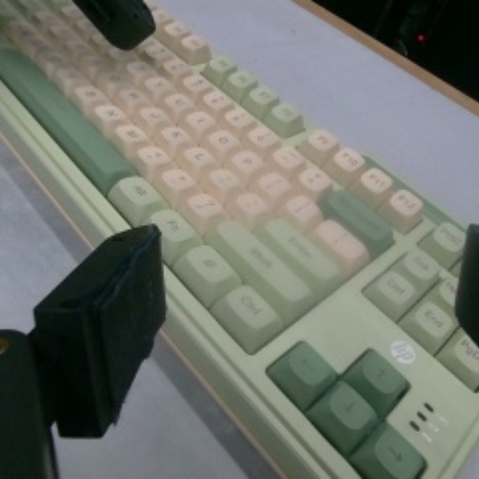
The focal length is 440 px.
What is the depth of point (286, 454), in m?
0.14
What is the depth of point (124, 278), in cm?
7.7
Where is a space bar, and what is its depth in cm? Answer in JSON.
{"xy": [98, 160], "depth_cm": 19.0}
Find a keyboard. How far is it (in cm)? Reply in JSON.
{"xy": [314, 248], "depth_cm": 18.5}
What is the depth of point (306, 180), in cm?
21.2
